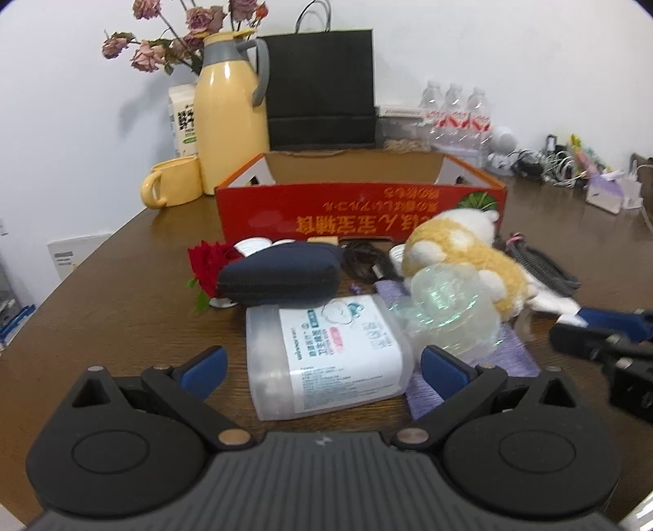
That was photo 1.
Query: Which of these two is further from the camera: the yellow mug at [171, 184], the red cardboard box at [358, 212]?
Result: The yellow mug
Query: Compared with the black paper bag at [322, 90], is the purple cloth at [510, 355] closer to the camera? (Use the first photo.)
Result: Yes
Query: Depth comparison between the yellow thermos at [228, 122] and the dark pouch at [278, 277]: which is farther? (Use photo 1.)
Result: The yellow thermos
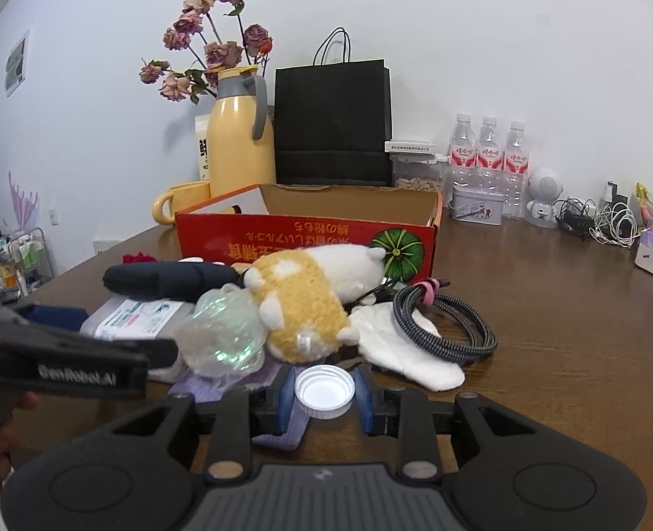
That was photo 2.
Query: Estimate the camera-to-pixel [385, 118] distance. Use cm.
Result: ~61.4 cm
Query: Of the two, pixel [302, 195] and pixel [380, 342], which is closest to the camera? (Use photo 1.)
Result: Pixel [380, 342]
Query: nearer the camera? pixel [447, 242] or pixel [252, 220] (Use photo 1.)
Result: Pixel [447, 242]
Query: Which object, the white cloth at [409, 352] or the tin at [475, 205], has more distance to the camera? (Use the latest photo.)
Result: The tin
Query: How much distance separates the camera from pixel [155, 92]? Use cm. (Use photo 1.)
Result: ~62.8 cm
